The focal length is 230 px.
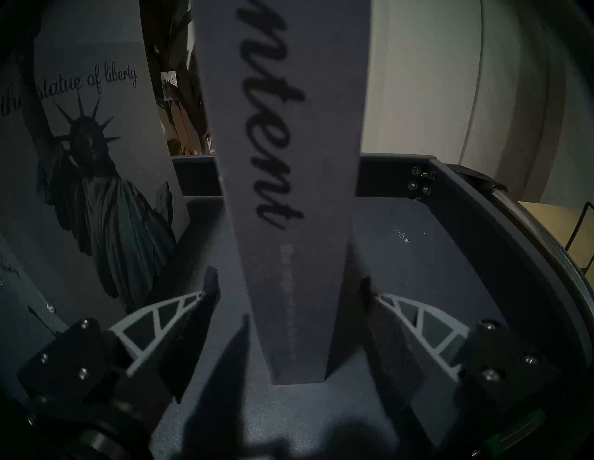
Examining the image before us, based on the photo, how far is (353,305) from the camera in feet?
0.512

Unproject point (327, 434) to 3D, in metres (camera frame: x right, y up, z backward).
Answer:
(0.017, -0.099, -0.094)

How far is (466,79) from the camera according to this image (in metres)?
0.912

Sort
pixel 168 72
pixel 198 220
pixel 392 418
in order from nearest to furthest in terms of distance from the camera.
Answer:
1. pixel 392 418
2. pixel 198 220
3. pixel 168 72

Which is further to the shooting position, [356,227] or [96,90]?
[356,227]

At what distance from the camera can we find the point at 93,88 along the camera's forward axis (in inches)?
4.35

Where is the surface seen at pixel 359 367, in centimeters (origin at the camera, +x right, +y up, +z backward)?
(3.9, -8.0, -12.1)

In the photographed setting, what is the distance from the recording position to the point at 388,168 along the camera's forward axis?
0.260 meters

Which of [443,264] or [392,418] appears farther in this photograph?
[443,264]

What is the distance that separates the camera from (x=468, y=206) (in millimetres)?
181

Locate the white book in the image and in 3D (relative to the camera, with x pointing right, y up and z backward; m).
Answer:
(80, 192), at (-0.120, 0.020, -0.109)

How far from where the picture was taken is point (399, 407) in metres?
0.100

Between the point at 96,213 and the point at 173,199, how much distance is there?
100 millimetres

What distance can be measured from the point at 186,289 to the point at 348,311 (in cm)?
12.4

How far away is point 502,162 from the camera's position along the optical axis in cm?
128.3

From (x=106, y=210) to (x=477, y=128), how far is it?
176.2 centimetres

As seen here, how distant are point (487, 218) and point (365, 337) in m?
0.132

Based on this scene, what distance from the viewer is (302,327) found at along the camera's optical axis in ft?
0.283
